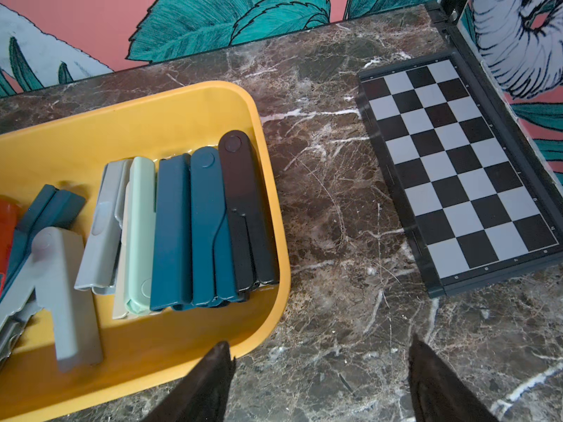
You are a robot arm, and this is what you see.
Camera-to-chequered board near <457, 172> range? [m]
0.238 m
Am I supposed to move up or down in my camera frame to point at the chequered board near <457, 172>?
Up
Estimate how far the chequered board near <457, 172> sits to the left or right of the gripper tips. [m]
Right: 0.139 m
